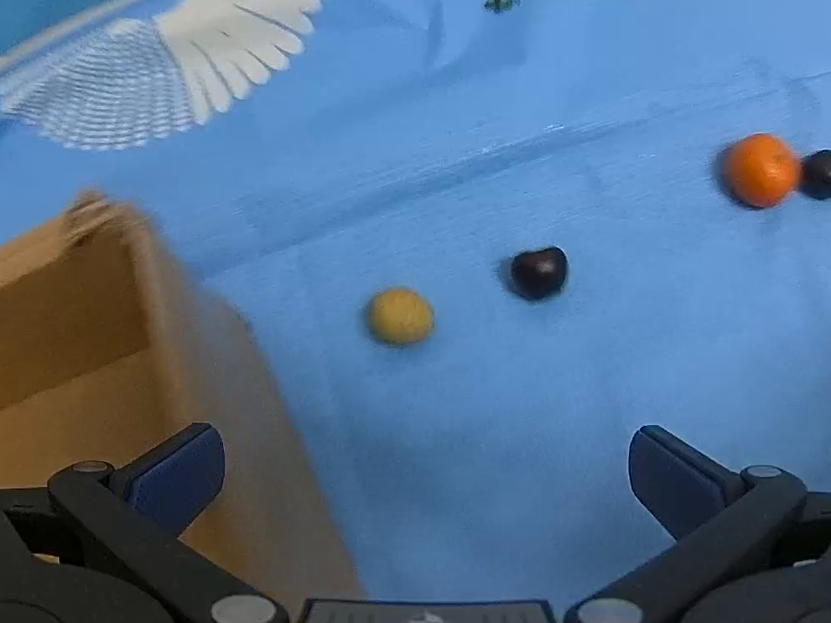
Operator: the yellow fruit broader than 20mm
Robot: yes
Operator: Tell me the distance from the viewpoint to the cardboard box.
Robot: about 210mm
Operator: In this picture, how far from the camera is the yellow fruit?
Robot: about 278mm
